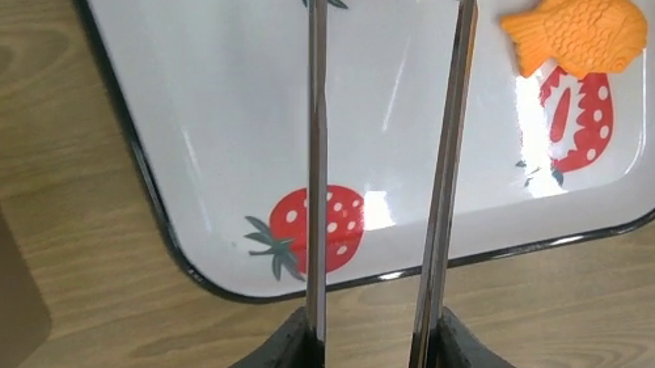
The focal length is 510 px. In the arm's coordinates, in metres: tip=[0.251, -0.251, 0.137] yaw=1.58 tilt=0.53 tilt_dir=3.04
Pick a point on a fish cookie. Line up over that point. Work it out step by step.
Fish cookie: pixel (579, 29)
Where the gripper would land: (361, 209)
Offset right in the image ≈ 0.095 m
Offset up in the image ≈ 0.084 m
Image right, in the arm's axes = (cos(yaw), sin(yaw)) = (cos(1.58), sin(1.58)) = (-0.009, 1.000)
Image up, in the arm's axes = (-sin(yaw), cos(yaw)) = (-1.000, -0.009)
Move = offset right × image right + offset up × image up = 0.095 × (-0.009, 1.000) + 0.084 × (-1.000, -0.009) = (-0.085, 0.094) m
Target = tip + move = (0.251, -0.251) + (-0.085, 0.094) = (0.166, -0.157) m
Distance to move = √((-0.085)² + 0.094²) = 0.127 m
Already lined up (within 0.02 m)? 0.127 ≥ 0.02, so no
